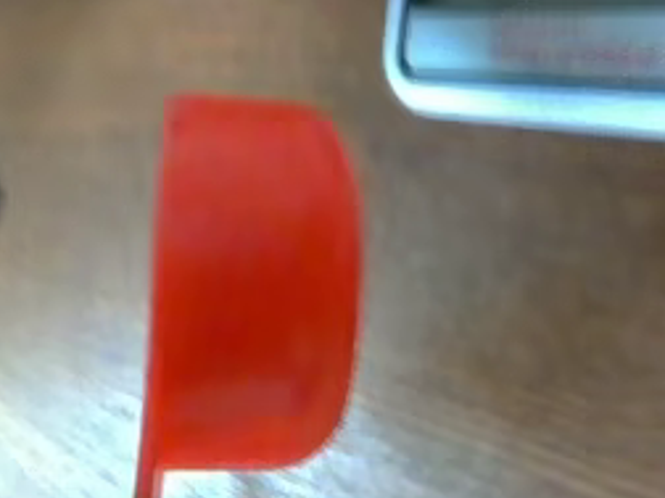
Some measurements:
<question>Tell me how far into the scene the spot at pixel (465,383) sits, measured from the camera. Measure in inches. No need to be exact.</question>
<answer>About 8 in from the camera.</answer>
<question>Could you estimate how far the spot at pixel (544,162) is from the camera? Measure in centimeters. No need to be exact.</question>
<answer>19 cm.</answer>
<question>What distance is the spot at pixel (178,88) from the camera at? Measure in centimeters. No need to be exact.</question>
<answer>28 cm.</answer>
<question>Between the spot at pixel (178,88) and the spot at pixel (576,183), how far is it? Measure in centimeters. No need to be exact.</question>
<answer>Roughly 14 cm.</answer>
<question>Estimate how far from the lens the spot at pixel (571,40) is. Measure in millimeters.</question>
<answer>I'd estimate 174 mm.</answer>
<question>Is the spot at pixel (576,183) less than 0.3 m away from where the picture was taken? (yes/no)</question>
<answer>yes</answer>
